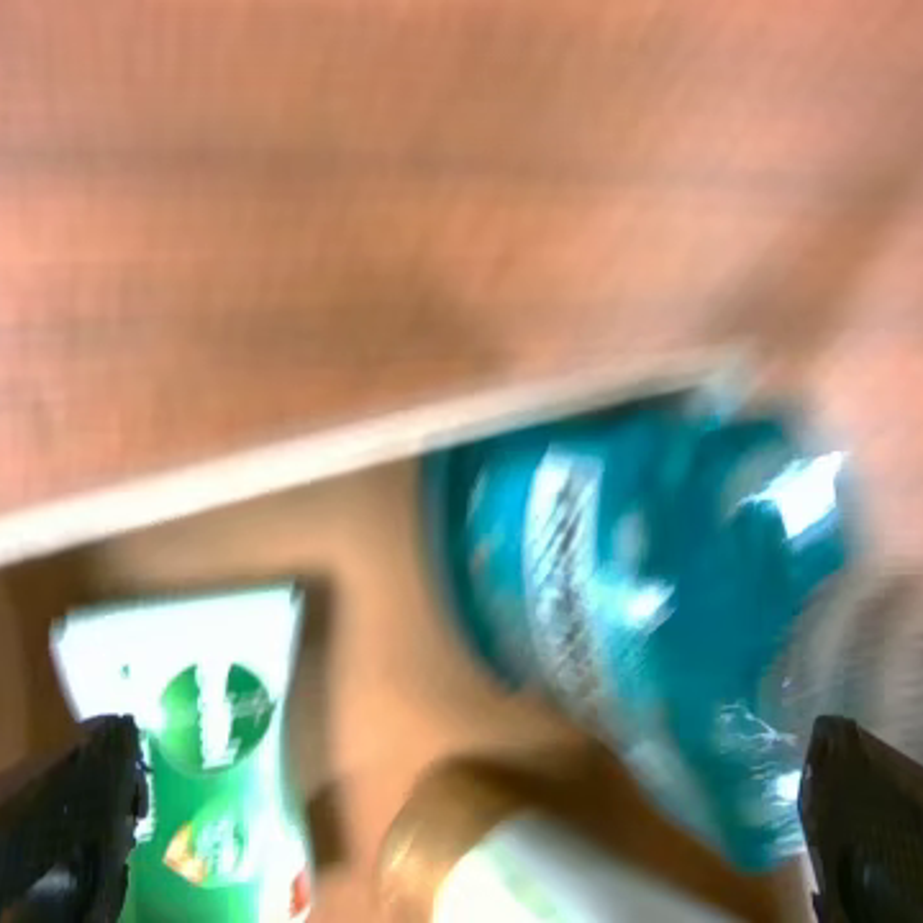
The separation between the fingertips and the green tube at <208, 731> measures 12.2 cm.
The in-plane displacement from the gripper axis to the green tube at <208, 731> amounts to 6.3 cm to the left and 7.1 cm down.
